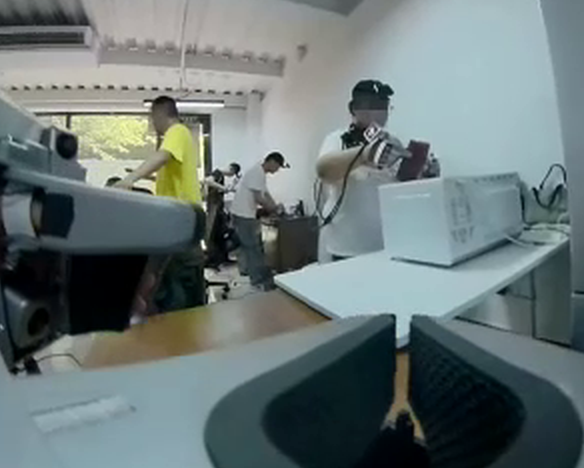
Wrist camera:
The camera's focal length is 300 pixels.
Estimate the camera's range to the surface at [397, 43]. about 1.86 metres
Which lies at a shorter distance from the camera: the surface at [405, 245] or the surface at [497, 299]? the surface at [405, 245]
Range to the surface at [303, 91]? about 3.50 metres
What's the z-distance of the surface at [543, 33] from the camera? about 0.87 metres
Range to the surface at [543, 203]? about 0.98 metres
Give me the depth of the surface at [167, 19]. about 2.82 metres
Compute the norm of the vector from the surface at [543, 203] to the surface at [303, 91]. about 3.16 metres
